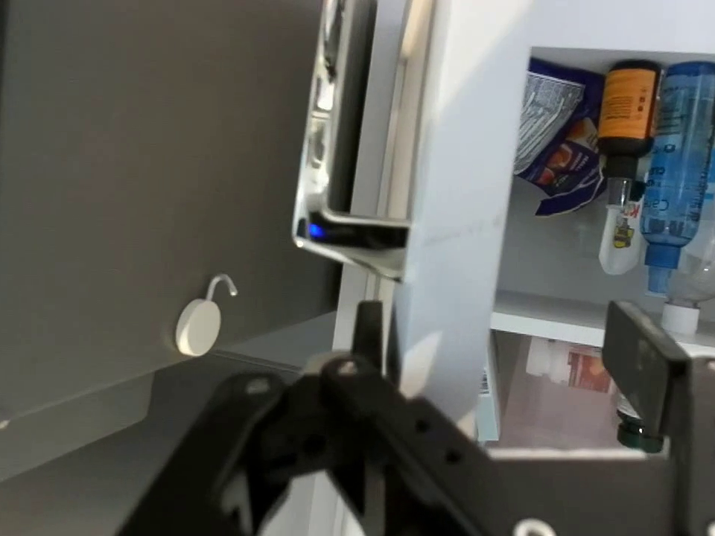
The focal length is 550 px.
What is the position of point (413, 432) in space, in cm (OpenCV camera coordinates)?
(1.0, 2.8, 9.1)

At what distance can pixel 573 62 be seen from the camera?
476mm

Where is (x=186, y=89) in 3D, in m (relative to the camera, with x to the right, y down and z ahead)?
(-0.087, -0.092, 0.288)

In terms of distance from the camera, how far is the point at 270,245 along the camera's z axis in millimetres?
391

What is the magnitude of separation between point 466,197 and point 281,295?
30.0 cm

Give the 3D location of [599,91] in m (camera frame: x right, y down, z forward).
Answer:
(0.229, -0.168, 0.504)

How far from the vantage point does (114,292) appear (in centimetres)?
26.2

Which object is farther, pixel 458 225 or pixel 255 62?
pixel 255 62

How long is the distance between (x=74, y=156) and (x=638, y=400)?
0.733 feet

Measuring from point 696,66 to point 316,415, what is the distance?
1.574ft

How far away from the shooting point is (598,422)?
0.537 metres

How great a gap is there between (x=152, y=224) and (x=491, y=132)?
0.660ft

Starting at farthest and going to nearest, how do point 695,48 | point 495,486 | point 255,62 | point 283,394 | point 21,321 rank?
1. point 695,48
2. point 255,62
3. point 21,321
4. point 283,394
5. point 495,486

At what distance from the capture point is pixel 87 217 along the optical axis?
0.240 metres

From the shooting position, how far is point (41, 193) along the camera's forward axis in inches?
8.60

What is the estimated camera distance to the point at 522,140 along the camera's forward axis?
1.787 ft

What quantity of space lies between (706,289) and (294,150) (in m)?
0.402

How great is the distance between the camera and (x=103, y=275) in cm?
25.5

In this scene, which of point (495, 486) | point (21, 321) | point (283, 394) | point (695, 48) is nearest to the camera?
point (495, 486)

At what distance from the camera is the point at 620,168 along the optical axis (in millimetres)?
492

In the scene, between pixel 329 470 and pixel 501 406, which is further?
pixel 501 406

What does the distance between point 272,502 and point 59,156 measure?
0.175 metres

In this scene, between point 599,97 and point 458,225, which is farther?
point 599,97
